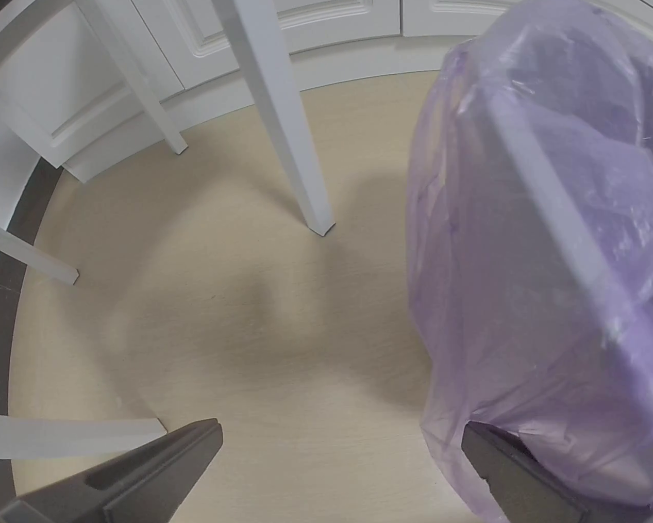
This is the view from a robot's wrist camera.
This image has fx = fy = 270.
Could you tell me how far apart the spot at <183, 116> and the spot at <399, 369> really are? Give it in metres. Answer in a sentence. Measured in 3D, the distance from the spot at <183, 116> to the spot at <399, 369> is 0.606 metres.
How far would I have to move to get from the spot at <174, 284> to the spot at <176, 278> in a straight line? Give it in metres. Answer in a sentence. The straight-line distance between the spot at <174, 284> and the spot at <176, 278> is 0.009 metres.
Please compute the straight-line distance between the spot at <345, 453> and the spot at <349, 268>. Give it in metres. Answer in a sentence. The spot at <345, 453> and the spot at <349, 268> sit about 0.197 metres from each other.
